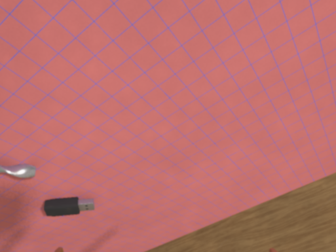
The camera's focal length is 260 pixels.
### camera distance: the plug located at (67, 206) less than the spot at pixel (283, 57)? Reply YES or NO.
NO

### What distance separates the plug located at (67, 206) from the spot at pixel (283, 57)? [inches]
7.1 inches

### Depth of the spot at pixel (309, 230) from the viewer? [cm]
47.1 centimetres

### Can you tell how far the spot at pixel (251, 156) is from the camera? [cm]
20.8 centimetres

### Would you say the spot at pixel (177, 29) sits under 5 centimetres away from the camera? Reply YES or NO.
NO

